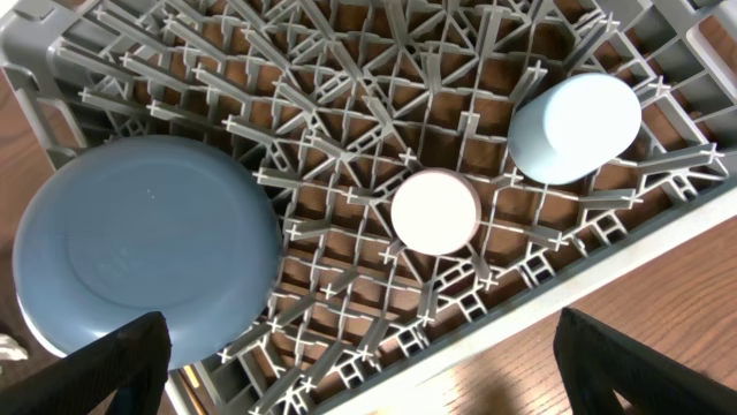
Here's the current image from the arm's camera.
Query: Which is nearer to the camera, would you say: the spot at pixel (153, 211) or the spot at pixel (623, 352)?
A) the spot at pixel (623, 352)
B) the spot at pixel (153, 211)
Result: A
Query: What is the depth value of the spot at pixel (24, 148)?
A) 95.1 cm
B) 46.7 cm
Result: B
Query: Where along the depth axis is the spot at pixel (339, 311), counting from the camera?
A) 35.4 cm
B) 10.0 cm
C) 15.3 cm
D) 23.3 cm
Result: A
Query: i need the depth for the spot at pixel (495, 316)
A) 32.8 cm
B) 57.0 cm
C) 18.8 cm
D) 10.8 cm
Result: A
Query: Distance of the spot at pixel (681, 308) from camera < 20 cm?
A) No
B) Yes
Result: A
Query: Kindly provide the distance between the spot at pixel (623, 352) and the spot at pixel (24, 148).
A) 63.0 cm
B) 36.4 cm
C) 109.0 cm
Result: A
